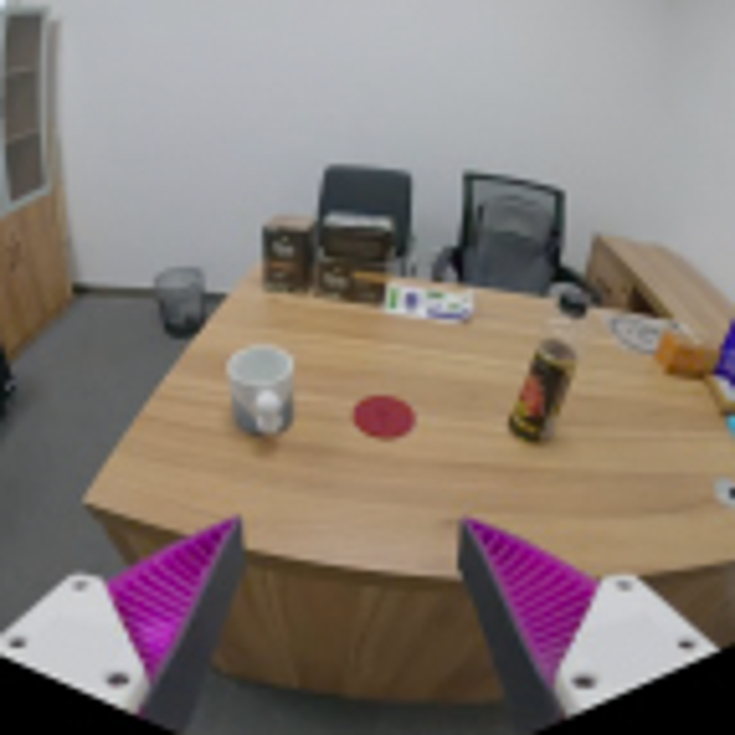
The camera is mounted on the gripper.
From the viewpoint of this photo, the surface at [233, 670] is 0.858 metres away.
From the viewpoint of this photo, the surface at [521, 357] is 0.827 metres away.
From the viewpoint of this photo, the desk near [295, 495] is 0.531 metres away.
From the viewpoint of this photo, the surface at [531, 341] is 0.875 metres away.
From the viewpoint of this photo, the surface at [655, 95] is 1.532 metres away.
